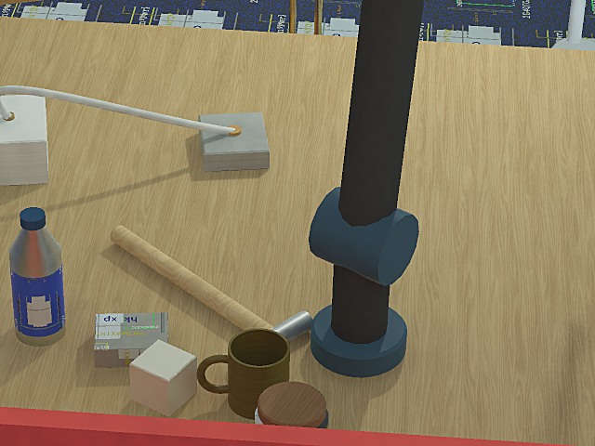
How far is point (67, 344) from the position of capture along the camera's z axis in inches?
93.09

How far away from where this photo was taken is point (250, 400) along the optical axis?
224.2cm

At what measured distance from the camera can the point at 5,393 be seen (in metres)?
2.287

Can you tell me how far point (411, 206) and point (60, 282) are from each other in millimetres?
535

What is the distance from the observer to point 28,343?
235.9 centimetres

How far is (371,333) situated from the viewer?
231.6cm

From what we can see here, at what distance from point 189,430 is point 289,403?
0.631 meters

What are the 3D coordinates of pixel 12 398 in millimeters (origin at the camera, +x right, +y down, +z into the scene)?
(-336, 207, 2280)

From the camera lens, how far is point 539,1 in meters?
4.908

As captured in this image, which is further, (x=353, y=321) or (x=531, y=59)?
(x=531, y=59)

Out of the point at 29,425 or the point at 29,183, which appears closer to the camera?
the point at 29,425

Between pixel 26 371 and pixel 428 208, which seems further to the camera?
pixel 428 208

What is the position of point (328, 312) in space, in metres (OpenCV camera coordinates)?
(0.038, 0.110, 2.370)

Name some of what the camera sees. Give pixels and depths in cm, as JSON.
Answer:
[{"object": "jar", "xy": [292, 406], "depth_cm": 212.2}, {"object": "box", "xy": [126, 336], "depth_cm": 233.3}]

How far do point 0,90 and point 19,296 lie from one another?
0.370 metres

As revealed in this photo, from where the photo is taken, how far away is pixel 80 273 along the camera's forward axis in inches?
97.70

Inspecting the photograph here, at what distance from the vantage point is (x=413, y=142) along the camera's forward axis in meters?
2.751

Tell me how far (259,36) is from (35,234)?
31.65 inches
